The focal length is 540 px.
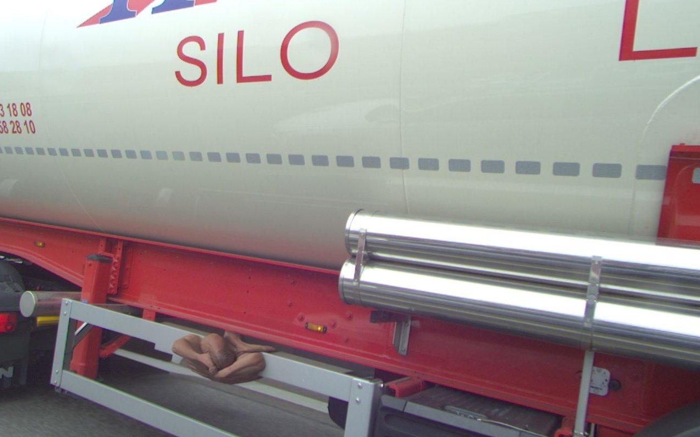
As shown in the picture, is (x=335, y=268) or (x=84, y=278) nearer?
(x=335, y=268)

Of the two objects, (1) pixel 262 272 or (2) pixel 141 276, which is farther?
(2) pixel 141 276

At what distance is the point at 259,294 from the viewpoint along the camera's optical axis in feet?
9.97

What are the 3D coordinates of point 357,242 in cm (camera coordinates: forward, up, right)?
(269, -12, 3)

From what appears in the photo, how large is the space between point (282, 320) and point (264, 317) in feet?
0.41

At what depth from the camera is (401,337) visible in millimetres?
2623

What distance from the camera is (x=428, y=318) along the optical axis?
2565 millimetres

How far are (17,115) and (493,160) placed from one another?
321cm

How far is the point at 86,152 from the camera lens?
10.8 ft

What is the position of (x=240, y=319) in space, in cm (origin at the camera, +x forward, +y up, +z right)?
(309, -57, -64)

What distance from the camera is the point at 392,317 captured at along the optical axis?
8.75 feet

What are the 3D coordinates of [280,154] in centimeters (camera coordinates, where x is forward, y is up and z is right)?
(253, 29, -33)

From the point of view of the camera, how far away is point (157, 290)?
3.42 metres

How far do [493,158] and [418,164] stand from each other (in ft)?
0.98

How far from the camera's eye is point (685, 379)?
10.6ft

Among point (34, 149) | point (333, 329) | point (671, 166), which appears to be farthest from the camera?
point (34, 149)

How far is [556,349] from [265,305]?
1.57 m

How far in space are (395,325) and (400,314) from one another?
0.07 metres

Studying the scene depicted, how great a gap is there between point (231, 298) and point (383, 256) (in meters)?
1.03

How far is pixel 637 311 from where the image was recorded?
348 centimetres

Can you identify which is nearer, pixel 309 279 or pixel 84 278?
pixel 309 279

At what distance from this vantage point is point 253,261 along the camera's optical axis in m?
3.01

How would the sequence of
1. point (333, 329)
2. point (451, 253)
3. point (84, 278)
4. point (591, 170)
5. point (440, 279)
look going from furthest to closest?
point (84, 278) > point (333, 329) > point (440, 279) > point (451, 253) > point (591, 170)
